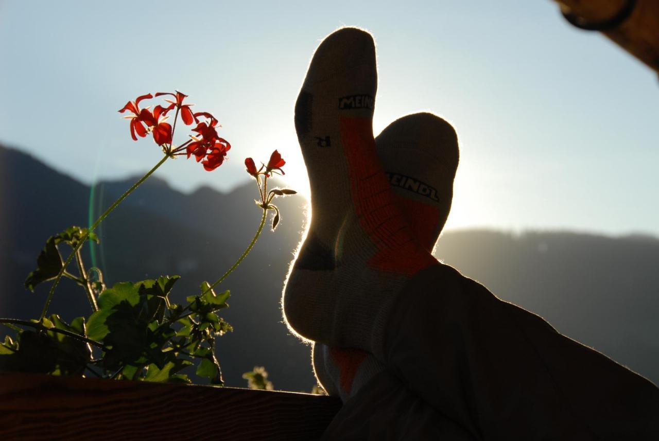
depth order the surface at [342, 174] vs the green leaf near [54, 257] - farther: The surface at [342, 174].
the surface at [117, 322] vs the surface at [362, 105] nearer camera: The surface at [117, 322].
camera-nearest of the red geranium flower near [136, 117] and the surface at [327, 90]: The red geranium flower near [136, 117].
